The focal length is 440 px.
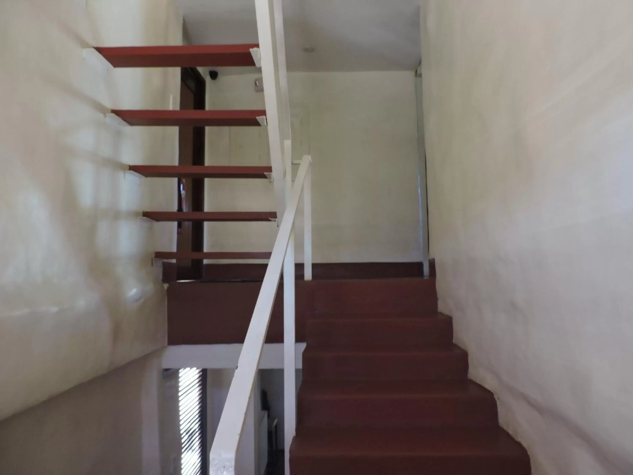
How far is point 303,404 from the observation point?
1.95m

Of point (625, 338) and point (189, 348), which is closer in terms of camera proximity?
point (625, 338)

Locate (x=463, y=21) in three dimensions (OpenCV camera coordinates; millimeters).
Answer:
(709, -1042, 2135)

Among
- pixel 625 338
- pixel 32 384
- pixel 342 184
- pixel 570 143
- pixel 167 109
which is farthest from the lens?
pixel 342 184

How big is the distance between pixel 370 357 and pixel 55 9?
1.97 m

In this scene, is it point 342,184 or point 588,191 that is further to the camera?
point 342,184

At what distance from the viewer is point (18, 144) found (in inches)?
55.3

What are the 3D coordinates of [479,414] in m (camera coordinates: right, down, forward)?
(0.70, 0.76, 1.89)

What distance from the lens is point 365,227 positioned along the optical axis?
4.22m

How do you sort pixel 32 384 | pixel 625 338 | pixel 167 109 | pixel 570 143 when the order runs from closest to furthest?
pixel 625 338 → pixel 570 143 → pixel 32 384 → pixel 167 109

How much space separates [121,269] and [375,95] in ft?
10.1

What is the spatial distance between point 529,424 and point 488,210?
83cm

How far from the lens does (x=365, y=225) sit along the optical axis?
4.22 metres

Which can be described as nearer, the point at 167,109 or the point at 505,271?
the point at 505,271

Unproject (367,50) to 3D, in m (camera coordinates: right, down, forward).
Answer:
(0.45, -1.65, 3.90)

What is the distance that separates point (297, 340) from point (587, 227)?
1758mm

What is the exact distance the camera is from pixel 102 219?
1974mm

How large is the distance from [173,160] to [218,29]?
51.0 inches

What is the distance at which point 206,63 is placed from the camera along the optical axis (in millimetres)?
1826

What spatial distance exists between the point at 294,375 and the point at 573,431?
98 cm

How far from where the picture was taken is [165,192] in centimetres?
285

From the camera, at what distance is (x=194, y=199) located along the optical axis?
4043 millimetres

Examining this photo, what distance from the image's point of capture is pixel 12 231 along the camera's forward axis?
137cm
